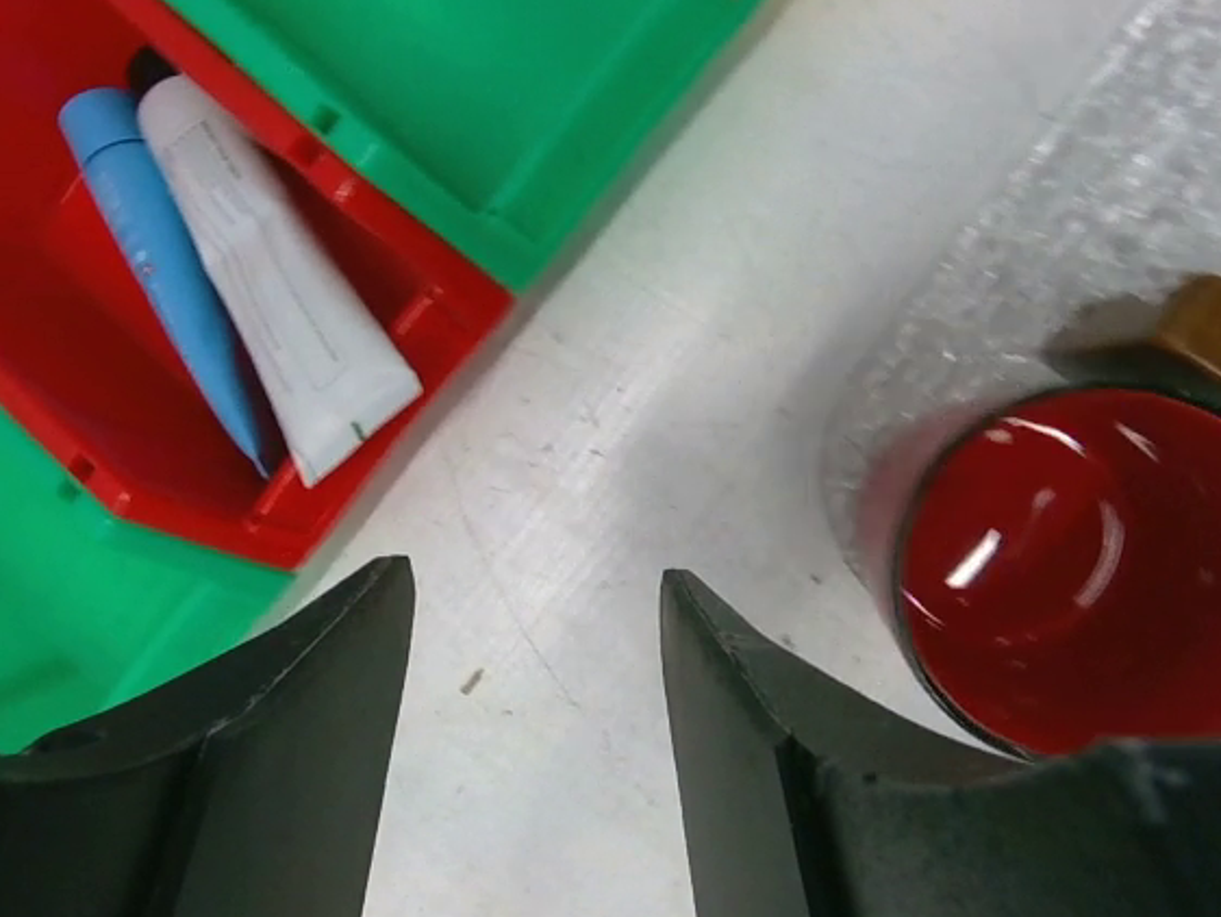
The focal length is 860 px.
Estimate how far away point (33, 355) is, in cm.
26.9
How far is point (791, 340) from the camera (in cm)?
28.0
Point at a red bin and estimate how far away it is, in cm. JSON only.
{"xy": [1, 172], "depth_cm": 28.9}
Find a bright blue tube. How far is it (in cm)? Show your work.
Pixel: (155, 259)
Edges: (88, 92), (252, 464)
Size in pixels = sqrt((252 - 88)**2 + (464 - 92)**2) = 407 px
Actual size ~ 14.0 cm
Distance = focal length * actual size / size in pixels = 860 * 14.0 / 407 = 29.6 cm
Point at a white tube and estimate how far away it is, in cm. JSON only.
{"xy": [272, 281], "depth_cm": 26.0}
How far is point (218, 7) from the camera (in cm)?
22.5
